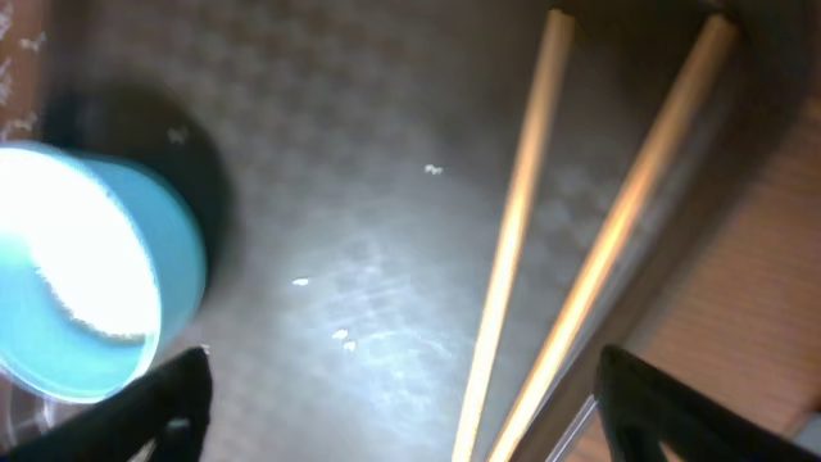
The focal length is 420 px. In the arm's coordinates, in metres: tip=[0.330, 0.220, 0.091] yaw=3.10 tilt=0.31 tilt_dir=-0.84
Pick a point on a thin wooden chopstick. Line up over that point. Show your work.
Thin wooden chopstick: pixel (716, 37)
Going straight down, the gripper lands at: (455, 263)
Error right in the image ≈ 0.091 m
Error up in the image ≈ 0.091 m
Image right, in the arm's axes = (cos(yaw), sin(yaw)) = (cos(3.10), sin(3.10)) = (-0.999, 0.042)
Image up, in the arm's axes = (-sin(yaw), cos(yaw)) = (-0.042, -0.999)
Move = error right × image right + error up × image up = 0.091 × (-0.999, 0.042) + 0.091 × (-0.042, -0.999) = (-0.095, -0.087) m
New position = tip + move = (0.330, 0.220) + (-0.095, -0.087) = (0.235, 0.133) m
Distance to move = √((-0.095)² + (-0.087)²) = 0.129 m
Already lined up (within 0.02 m)? 0.129 ≥ 0.02, so no
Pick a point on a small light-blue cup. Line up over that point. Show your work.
Small light-blue cup: pixel (69, 363)
Going straight down, the gripper lands at: (455, 263)
Error right in the image ≈ -0.195 m
Error up in the image ≈ -0.059 m
Image right, in the arm's axes = (cos(yaw), sin(yaw)) = (cos(3.10), sin(3.10)) = (-0.999, 0.042)
Image up, in the arm's axes = (-sin(yaw), cos(yaw)) = (-0.042, -0.999)
Move = error right × image right + error up × image up = -0.195 × (-0.999, 0.042) + (-0.059) × (-0.042, -0.999) = (0.197, 0.051) m
New position = tip + move = (0.330, 0.220) + (0.197, 0.051) = (0.527, 0.271) m
Distance to move = √(0.197² + 0.051²) = 0.203 m
Already lined up (within 0.02 m)? 0.203 ≥ 0.02, so no
